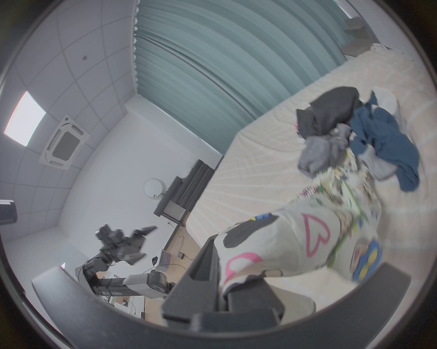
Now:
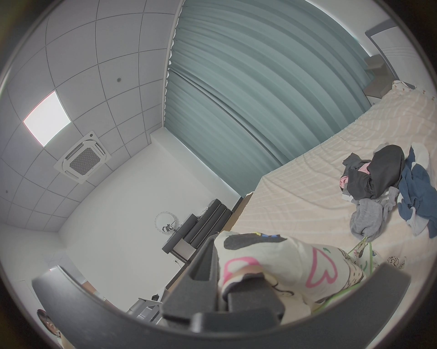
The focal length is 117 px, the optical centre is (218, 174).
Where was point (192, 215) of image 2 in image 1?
[177, 177]
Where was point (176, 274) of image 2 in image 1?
[171, 236]
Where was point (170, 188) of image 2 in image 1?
[152, 155]
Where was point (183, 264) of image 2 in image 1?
[175, 224]
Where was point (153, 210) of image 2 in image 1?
[140, 179]
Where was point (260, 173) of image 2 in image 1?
[237, 130]
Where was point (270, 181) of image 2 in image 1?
[243, 135]
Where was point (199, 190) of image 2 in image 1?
[181, 153]
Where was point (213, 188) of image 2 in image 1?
[194, 149]
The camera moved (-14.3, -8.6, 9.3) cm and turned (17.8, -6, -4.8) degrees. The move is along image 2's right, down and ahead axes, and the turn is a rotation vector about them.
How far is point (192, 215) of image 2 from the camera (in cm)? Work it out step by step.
Match in image 1: (177, 177)
Lens distortion: small
Corrected for the turn = (177, 177) rotated by (-17.8, 6, 4.8) degrees = (187, 211)
Shift in x = 187 − 192 = -5 px, too small to triangulate
Depth ≈ 245.9 cm
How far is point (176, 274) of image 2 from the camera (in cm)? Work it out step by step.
Match in image 1: (171, 236)
Lens distortion: too large to triangulate
Depth ≈ 209.6 cm
